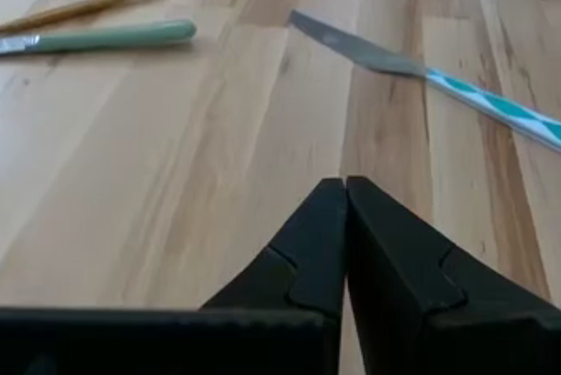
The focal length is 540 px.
To tow the silver blade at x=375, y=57 closer to the centre of the photo, which side of it should the rope be tied to, right or left?
a) right
b) left
b) left
If I add a logo on one half, which half keeps it off the silver blade, right or left?
a) right
b) left
b) left
